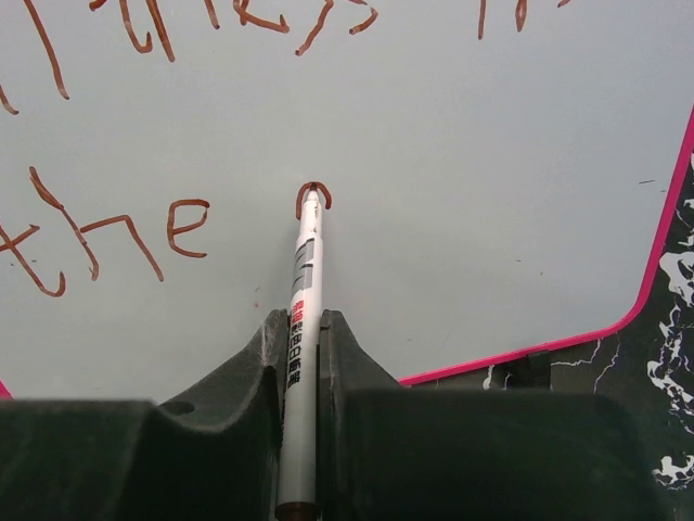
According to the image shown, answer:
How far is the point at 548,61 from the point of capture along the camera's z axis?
0.627 feet

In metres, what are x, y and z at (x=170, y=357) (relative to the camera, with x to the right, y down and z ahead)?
(-0.087, 0.048, 0.228)

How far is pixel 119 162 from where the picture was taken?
17.6 cm

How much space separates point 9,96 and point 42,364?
0.12m

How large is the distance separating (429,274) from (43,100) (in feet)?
0.58

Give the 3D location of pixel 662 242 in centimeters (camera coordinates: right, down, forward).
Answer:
(16.7, -0.9, 25.4)

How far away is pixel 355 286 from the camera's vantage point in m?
0.23

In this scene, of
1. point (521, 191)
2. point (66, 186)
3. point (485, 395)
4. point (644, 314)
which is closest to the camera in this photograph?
point (485, 395)

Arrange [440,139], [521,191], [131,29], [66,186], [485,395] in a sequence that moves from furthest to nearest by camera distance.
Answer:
[521,191], [440,139], [66,186], [131,29], [485,395]

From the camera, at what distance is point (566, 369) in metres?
0.30

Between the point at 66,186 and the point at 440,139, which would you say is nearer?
the point at 66,186

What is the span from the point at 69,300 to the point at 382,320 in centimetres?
14.6

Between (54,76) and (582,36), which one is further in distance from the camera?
(582,36)

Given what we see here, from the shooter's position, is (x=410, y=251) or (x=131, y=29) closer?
(x=131, y=29)

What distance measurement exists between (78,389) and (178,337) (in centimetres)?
5.8

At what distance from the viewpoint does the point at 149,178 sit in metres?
0.18

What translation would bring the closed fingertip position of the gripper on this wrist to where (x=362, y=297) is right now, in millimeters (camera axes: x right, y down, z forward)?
(21, -1, 84)

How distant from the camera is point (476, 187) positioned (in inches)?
8.41

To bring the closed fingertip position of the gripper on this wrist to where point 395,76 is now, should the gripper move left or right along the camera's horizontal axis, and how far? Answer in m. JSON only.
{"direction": "right", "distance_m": 0.032}

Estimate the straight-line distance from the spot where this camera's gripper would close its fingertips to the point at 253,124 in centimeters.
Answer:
8.1

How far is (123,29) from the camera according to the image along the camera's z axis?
0.15m

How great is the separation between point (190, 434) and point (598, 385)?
31.0cm

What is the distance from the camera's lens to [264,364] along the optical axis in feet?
0.32

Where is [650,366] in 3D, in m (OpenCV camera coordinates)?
(0.192, 0.067, 0.301)

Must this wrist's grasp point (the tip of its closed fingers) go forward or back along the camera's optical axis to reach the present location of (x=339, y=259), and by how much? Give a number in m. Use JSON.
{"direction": "forward", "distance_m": 0.070}

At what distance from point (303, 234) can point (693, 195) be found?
1.083 feet

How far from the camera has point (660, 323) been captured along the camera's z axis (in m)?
0.31
